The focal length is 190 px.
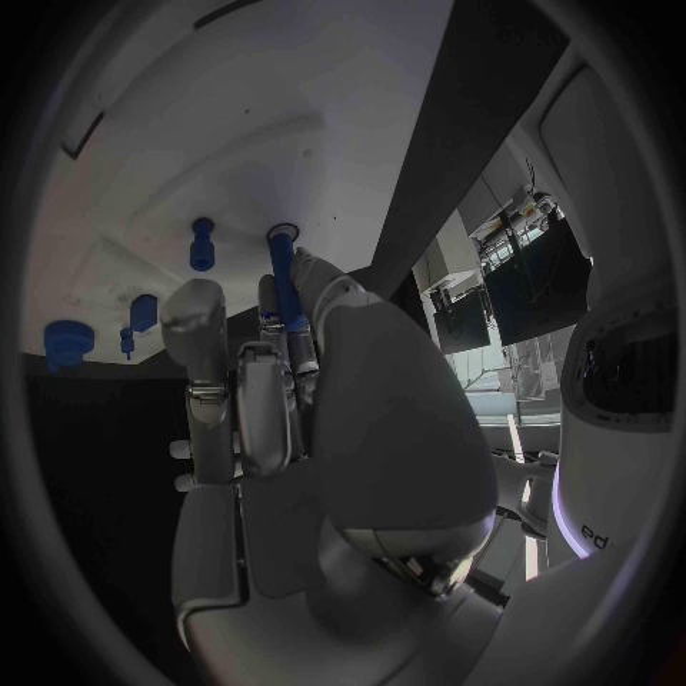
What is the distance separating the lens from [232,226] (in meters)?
0.093

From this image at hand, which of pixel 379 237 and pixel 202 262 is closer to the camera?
pixel 202 262

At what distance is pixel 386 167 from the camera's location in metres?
0.100

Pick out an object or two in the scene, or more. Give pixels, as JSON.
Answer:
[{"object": "slim blue peg", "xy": [285, 279]}]

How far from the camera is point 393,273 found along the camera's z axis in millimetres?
292

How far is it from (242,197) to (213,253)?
0.027 meters

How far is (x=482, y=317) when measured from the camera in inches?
48.37

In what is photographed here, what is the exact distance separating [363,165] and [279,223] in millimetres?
59

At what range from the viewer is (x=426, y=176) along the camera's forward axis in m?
0.115

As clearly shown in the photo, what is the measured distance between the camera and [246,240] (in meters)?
0.109

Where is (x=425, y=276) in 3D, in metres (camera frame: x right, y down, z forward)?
(0.733, -0.452, 1.496)

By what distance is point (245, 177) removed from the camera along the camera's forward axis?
7.0 cm

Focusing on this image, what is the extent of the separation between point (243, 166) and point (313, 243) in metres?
0.082

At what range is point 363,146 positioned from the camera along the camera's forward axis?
82 millimetres

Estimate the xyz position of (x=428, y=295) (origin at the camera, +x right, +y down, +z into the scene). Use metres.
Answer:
(0.851, -0.367, 1.694)

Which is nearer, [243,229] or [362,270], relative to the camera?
[243,229]

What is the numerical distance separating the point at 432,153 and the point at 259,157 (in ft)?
0.351

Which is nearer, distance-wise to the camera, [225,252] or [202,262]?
[202,262]
